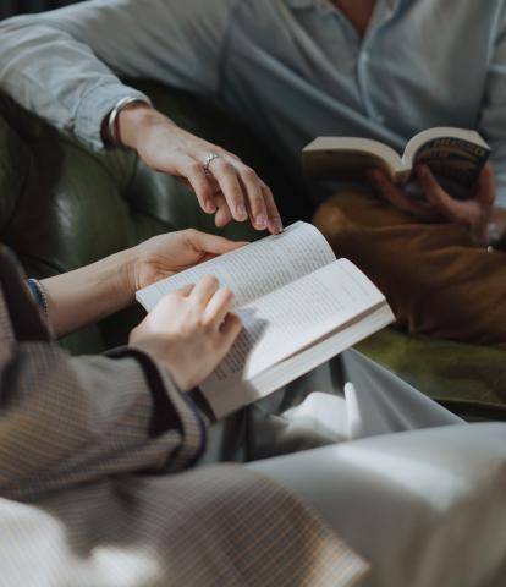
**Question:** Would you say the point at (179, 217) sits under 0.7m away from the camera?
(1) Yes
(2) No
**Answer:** (2) No

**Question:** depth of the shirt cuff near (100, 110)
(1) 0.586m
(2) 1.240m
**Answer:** (2) 1.240m

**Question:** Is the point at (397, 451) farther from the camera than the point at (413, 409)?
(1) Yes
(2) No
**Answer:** (2) No

